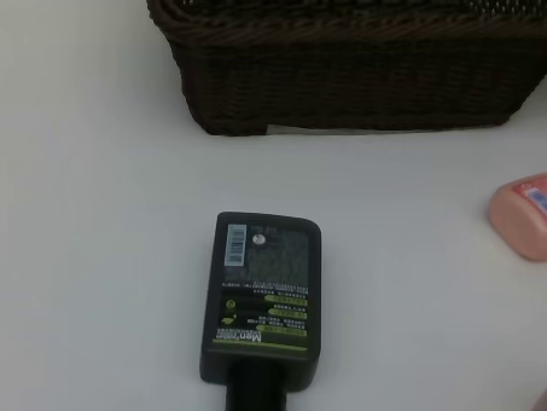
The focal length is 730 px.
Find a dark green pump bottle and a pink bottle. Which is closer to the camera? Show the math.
Dark green pump bottle: at (262, 316), depth ≈ 39.8 cm
Pink bottle: at (542, 215), depth ≈ 44.5 cm
Depths: 39.8 < 44.5
Closer: dark green pump bottle
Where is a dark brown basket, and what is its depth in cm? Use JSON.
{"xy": [358, 71], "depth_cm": 47.2}
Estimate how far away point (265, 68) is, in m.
0.463
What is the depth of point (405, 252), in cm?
47.1
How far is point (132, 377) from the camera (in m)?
0.412
